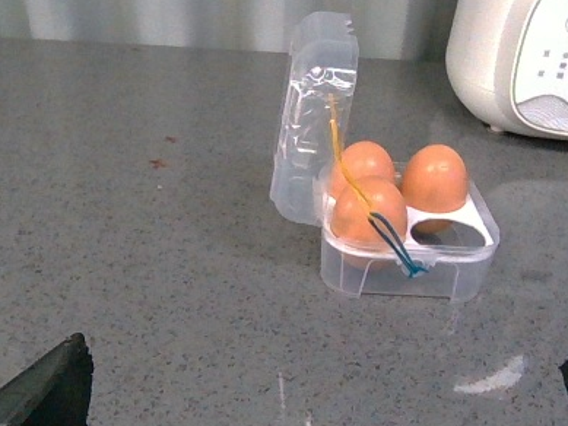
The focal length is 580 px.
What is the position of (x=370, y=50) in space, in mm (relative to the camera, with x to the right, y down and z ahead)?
(111, -209, 759)

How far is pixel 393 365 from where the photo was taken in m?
0.29

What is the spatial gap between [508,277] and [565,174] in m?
0.19

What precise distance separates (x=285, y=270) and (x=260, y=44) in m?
0.48

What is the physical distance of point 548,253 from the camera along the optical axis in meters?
0.39

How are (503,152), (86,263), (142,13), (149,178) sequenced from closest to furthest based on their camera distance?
(86,263) → (149,178) → (503,152) → (142,13)

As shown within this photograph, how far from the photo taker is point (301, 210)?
0.34 metres

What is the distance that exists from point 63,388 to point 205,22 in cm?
71.7

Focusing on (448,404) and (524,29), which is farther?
(524,29)

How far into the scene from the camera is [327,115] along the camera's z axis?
0.941 feet

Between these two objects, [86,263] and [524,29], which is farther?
[524,29]

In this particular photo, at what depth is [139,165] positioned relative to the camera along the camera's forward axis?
46.5 centimetres

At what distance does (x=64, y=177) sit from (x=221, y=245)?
15.3 centimetres

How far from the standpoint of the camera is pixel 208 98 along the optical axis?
617 mm

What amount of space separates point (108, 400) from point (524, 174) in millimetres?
384

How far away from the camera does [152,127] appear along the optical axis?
533 mm

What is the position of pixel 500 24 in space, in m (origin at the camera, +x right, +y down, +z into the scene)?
(0.180, -0.158, 0.493)

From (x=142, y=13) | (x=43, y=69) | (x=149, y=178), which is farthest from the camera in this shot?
(x=142, y=13)

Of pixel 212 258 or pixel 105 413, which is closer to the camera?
pixel 105 413

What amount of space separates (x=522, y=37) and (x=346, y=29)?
0.25 m

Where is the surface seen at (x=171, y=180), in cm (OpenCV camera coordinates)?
(-8.6, -2.5, 44.5)

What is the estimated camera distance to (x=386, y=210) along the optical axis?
316mm

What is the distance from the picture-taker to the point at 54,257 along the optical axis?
34.9 centimetres
